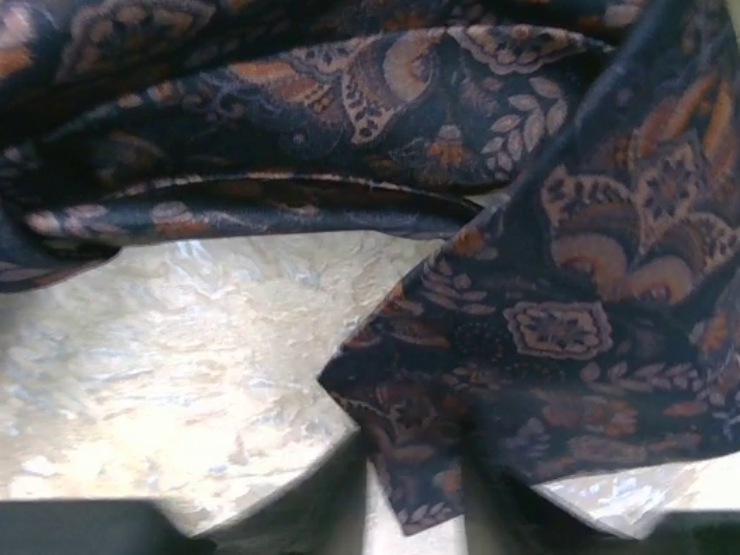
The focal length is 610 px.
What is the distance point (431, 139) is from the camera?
10.7 centimetres

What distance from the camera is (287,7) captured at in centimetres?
8.7

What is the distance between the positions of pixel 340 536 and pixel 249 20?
0.074 m

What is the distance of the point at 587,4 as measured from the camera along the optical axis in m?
0.086

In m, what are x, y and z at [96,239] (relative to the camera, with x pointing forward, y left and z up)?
(0.088, 0.038, 0.005)

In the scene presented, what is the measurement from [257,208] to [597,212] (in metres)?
0.046

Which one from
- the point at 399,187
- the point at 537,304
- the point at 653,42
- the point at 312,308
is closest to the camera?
the point at 653,42

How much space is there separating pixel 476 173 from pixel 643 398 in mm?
50

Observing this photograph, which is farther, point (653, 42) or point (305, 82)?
point (305, 82)

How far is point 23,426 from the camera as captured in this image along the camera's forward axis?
0.152 metres

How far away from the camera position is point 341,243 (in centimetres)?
12.5

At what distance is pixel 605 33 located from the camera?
89 millimetres

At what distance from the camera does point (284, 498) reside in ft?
0.314

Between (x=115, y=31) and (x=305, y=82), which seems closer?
(x=115, y=31)

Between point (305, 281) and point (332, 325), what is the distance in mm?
12

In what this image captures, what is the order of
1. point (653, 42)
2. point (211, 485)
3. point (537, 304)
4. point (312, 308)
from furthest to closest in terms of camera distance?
point (211, 485)
point (312, 308)
point (537, 304)
point (653, 42)

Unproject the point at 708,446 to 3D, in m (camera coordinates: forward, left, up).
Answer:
(0.112, -0.066, -0.033)

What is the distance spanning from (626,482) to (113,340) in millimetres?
133

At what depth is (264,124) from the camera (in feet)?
0.348

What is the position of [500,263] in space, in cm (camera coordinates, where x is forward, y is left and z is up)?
(8.4, -1.8, 0.2)

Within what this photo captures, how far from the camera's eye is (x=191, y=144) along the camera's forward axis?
107mm

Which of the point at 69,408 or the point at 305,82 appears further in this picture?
the point at 69,408

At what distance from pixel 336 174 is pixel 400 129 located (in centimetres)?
1.5
